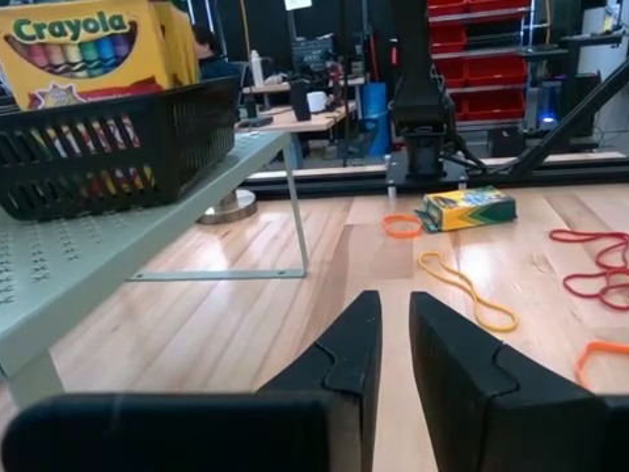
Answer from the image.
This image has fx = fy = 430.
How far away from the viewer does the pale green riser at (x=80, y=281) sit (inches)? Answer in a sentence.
The distance from the camera to the pale green riser at (x=80, y=281) is 6.2 in.
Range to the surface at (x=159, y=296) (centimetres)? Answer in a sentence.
Seen from the camera, the surface at (x=159, y=296) lies at a depth of 46.4 cm.
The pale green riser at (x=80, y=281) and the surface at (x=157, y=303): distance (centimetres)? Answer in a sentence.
The distance of the pale green riser at (x=80, y=281) from the surface at (x=157, y=303) is about 30.9 cm.
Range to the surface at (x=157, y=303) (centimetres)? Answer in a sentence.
The surface at (x=157, y=303) has a depth from the camera of 45.2 cm.
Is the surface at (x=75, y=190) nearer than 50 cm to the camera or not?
Yes.
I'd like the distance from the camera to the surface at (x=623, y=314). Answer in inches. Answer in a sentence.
The range from the camera to the surface at (x=623, y=314) is 12.6 in.
